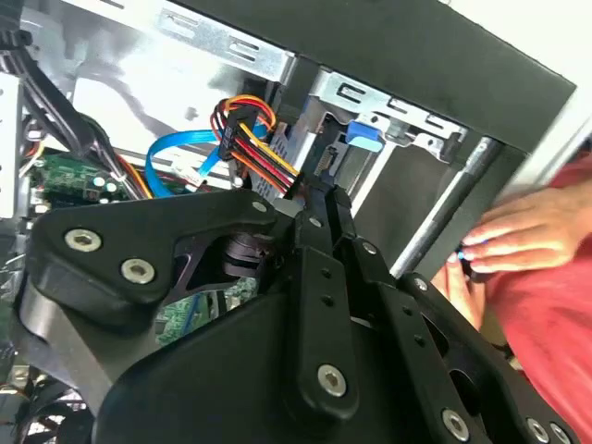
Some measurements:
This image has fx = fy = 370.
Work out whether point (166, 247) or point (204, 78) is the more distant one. point (204, 78)
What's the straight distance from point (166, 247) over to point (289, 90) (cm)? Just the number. 8.9
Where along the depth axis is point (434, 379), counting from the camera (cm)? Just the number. 7.2
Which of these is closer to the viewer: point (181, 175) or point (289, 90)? point (289, 90)
